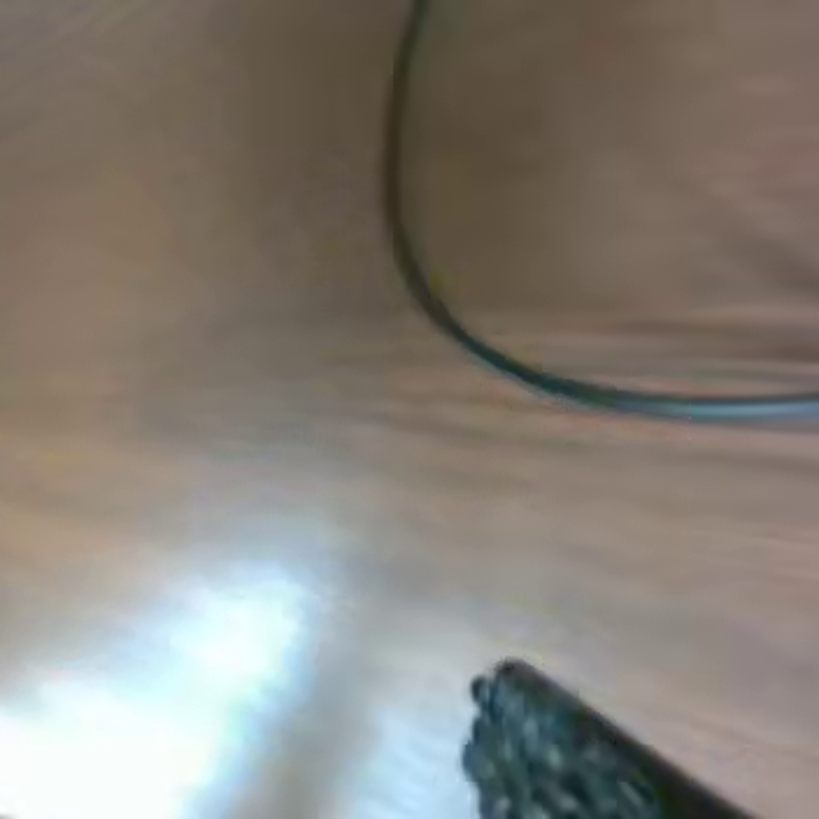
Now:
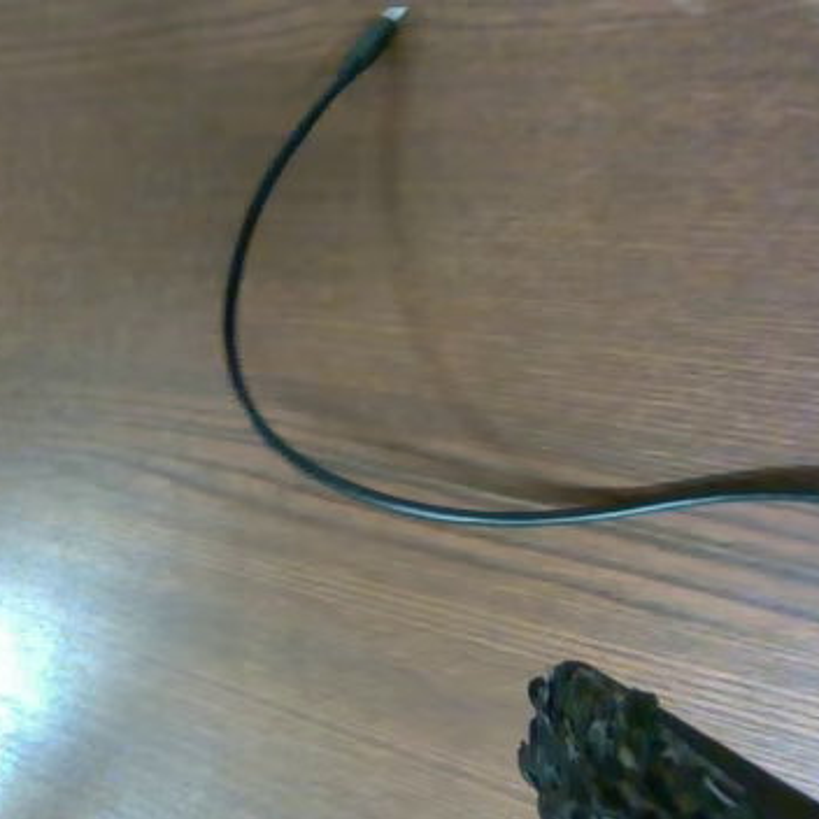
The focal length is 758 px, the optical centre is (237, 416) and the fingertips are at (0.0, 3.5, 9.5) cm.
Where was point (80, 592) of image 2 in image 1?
[308, 564]
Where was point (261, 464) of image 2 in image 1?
[482, 385]
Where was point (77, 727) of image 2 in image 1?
[315, 706]
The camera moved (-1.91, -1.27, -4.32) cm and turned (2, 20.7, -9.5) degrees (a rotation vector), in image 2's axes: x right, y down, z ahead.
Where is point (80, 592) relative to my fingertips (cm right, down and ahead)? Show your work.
Match in image 1: (308, 564)
Lens distortion: small
With the camera's turn undone = (308, 564) rotated by (-2, -20.7, 9.5) degrees = (0, 585)
Parallax in x = 0 - 80 = -80 px
Pixels from centre = 0 - 237 = -237 px
Depth = (focal length * move right - pixels from centre * move ahead) / parallax = (758 * (-1.91) - (-237) * (-4.32)) / (-80) = (-1447.78 - 1023.84) / (-80) = -2471.62 / (-80) = 30.9 cm
Right of the camera = (x - centre x) * depth / focal length = (80 - 237) * 30.9 / 758 = -6.4 cm
Down from the camera = (y - centre y) * depth / focal length = (592 - 416) * 30.9 / 758 = 7.2 cm
From the fingertips = (right, down, depth) - fingertips = (-6.4, 7.2, 30.9) - (0.0, 3.5, 9.5) = (-6.4, 3.7, 21.4) cm
Is that point where the fingertips would close? no
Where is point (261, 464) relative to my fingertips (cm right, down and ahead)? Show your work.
Match in image 1: (482, 385)
Lens distortion: small
With the camera's turn undone = (482, 385) rotated by (-2, -20.7, 9.5) degrees = (201, 429)
Parallax in x = 201 - 261 = -60 px
Pixels from centre = 201 - 237 = -36 px
Depth = (focal length * move right - pixels from centre * move ahead) / parallax = (758 * (-1.91) - (-36) * (-4.32)) / (-60) = (-1447.78 - 155.52) / (-60) = -1603.3 / (-60) = 26.7 cm
Right of the camera = (x - centre x) * depth / focal length = (261 - 237) * 26.7 / 758 = 0.8 cm
Down from the camera = (y - centre y) * depth / focal length = (464 - 416) * 26.7 / 758 = 1.7 cm
From the fingertips = (right, down, depth) - fingertips = (0.8, 1.7, 26.7) - (0.0, 3.5, 9.5) = (0.8, -1.8, 17.2) cm
Is that point where the fingertips would close? no
